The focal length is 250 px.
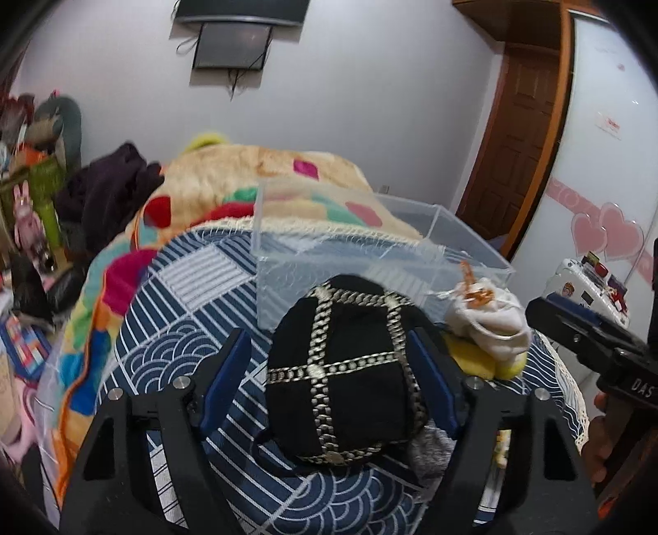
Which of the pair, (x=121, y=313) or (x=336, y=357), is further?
(x=121, y=313)

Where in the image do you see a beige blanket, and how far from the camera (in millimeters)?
[264, 173], 650 millimeters

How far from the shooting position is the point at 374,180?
5.888 feet

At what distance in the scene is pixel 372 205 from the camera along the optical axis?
1.071 ft

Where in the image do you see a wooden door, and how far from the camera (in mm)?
[523, 136], 1367 mm

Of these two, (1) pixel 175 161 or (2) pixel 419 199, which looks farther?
(2) pixel 419 199

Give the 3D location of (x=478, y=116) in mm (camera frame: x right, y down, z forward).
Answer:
(1345, -1349, 1695)

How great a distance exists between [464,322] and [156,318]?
0.761 feet

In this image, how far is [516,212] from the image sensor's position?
1.563 meters

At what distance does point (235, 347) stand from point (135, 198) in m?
0.644

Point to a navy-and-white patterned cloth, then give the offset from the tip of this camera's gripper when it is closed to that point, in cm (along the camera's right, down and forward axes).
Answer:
(190, 288), offset (-12.4, -1.5, 7.1)

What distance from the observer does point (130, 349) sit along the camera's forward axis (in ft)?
0.446

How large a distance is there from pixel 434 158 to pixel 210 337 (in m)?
2.145

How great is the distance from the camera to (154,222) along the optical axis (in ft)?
1.584

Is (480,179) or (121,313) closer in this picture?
(121,313)

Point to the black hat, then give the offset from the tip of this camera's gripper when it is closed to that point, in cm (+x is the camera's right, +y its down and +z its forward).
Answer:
(343, 370), offset (0.7, 1.6, -1.4)

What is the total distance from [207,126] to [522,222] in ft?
5.901

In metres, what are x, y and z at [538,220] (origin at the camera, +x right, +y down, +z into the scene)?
(1.083, -0.235, 0.966)

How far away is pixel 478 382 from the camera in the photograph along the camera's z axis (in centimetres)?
6.8

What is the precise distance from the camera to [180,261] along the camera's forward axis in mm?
229

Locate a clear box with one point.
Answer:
(370,247)

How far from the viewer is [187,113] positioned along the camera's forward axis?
1063mm
